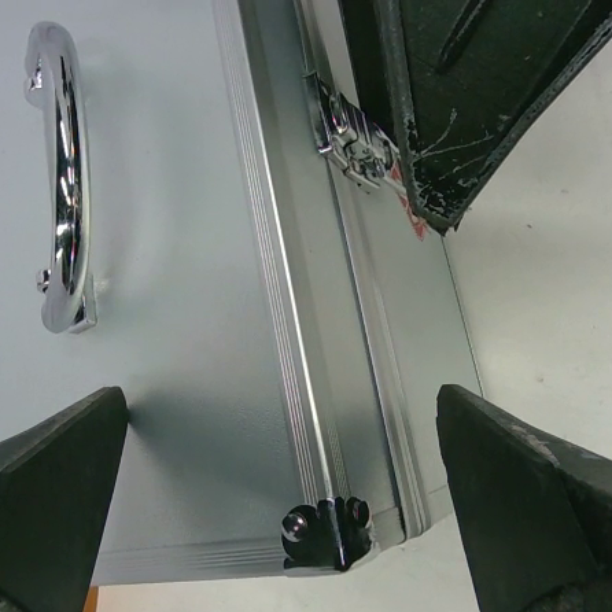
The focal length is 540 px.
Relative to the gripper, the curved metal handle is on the left.
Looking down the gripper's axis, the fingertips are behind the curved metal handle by 7 centimeters.
